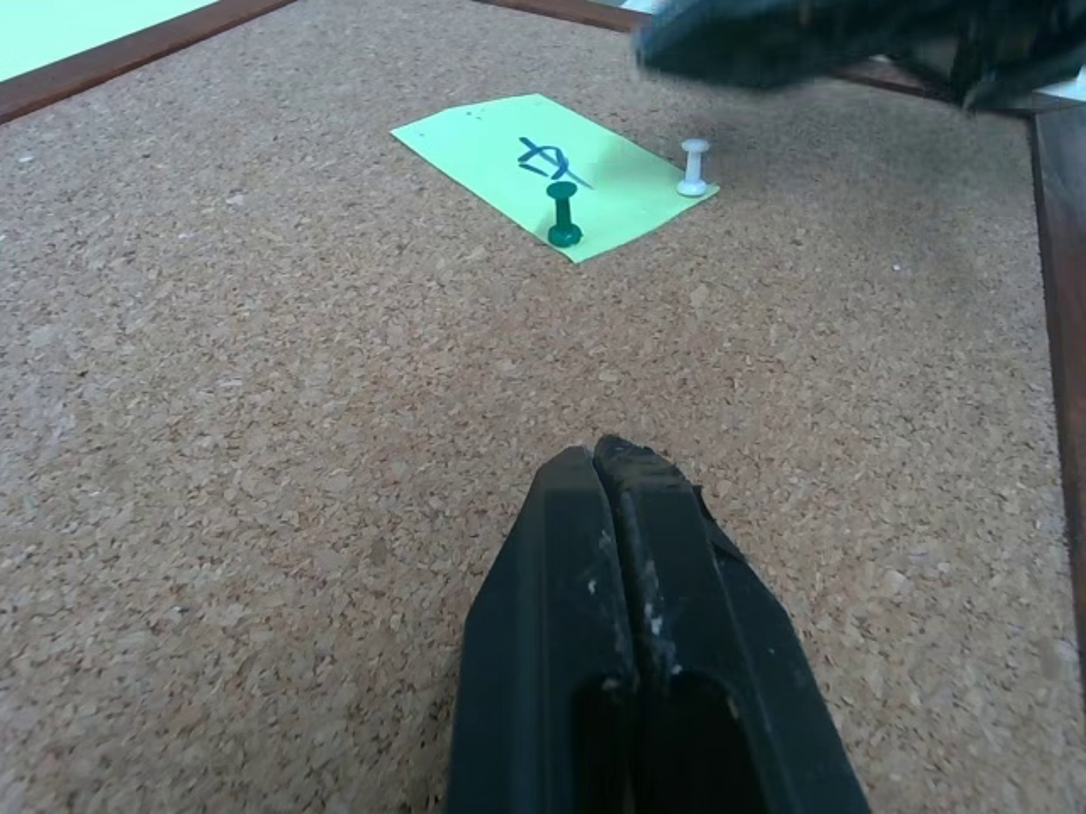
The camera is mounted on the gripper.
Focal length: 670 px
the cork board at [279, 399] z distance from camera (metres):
0.11
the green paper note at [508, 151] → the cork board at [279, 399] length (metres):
0.10
